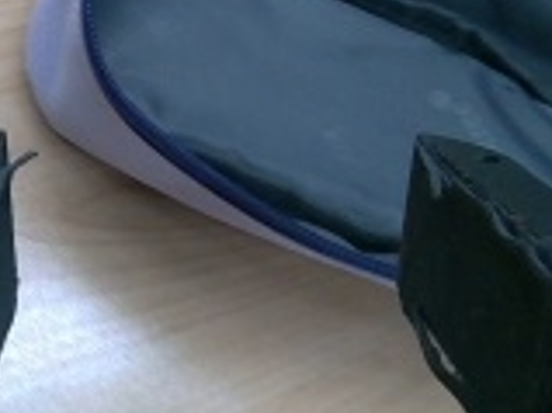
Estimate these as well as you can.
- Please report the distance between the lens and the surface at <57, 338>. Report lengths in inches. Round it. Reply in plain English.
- Looking through the camera, the surface at <57, 338> is about 6 in away.
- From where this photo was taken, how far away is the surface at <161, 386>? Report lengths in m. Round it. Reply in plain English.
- Measured from the camera, the surface at <161, 386> is 0.17 m away.
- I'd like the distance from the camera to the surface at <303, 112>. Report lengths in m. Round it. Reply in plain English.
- From the viewpoint of this photo, the surface at <303, 112> is 0.22 m away.
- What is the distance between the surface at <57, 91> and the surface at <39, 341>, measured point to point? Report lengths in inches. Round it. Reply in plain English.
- The estimated distance from the surface at <39, 341> to the surface at <57, 91> is 2 in.
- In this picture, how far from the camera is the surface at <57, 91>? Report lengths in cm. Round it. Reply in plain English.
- From the lens, the surface at <57, 91> is about 17 cm away.
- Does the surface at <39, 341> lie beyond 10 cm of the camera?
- Yes.
